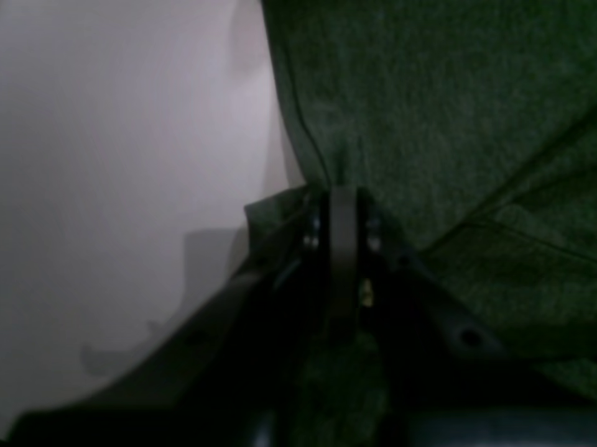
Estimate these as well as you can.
(1) How far away does the surface at column 41, row 213 sit from the point where this was shot? Give it in cm. Round it. Say it as you would aloud.
Solution: Nineteen centimetres.
(2) Tell me which of the surface at column 214, row 117 and the surface at column 19, row 156 sits nearer to the lens.
Solution: The surface at column 214, row 117.
(3) Give an estimate of the distance between the surface at column 312, row 149 and the surface at column 509, row 90. Give it in cm. Round it. Say it as you would aloud.
Solution: Eight centimetres.
(4) How far away from the viewer does the surface at column 509, row 90 sit? Give it in cm. Round it. Say it as you would aloud.
Solution: Twelve centimetres.
(5) what's the real distance the surface at column 524, row 182 to the surface at column 405, row 64
Give it in cm. Round it. Say it as you would aloud.
Solution: Six centimetres.
